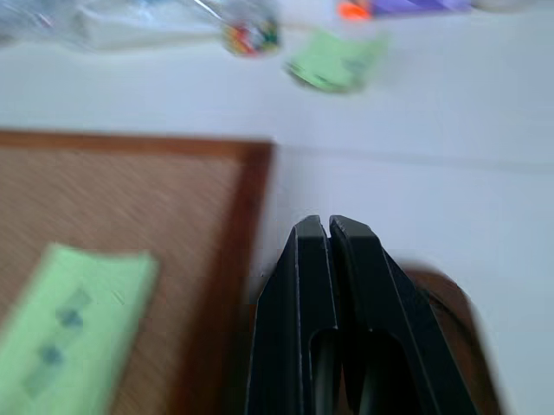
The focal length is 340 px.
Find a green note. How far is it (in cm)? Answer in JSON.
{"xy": [333, 64], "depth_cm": 31.7}
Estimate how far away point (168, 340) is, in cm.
14.5
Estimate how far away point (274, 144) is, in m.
0.25
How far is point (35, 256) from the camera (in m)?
0.18
